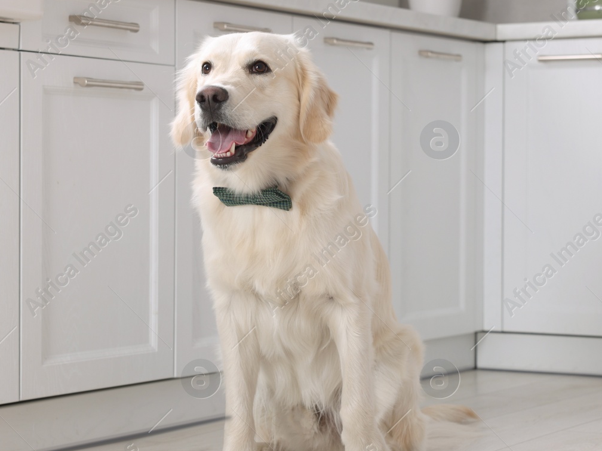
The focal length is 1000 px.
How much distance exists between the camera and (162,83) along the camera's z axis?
2.62 m

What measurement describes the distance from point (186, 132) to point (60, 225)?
483 millimetres

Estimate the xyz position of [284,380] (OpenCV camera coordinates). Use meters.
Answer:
(-0.04, 0.34, 2.17)

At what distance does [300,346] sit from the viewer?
2.10m

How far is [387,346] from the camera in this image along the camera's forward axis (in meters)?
2.23

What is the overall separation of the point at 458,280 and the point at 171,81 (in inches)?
55.4

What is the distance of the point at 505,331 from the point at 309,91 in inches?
73.1

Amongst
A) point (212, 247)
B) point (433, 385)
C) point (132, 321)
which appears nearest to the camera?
point (212, 247)

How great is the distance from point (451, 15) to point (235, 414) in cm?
232

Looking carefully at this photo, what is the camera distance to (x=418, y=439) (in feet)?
7.39

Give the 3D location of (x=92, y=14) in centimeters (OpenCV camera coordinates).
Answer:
(-51, -51, 245)

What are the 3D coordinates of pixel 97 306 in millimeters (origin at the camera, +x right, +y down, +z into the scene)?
(-504, 202, 2472)

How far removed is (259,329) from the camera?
2084mm

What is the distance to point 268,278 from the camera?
79.5 inches

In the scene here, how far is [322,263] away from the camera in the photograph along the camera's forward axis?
2.01 m

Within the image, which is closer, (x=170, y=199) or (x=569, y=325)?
(x=170, y=199)

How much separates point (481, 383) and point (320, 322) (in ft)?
4.68

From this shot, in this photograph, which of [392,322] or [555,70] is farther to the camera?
[555,70]

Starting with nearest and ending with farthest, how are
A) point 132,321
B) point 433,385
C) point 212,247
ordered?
point 212,247 → point 132,321 → point 433,385

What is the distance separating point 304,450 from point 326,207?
0.58 m

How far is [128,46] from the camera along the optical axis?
2540mm

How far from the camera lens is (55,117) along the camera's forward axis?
239cm
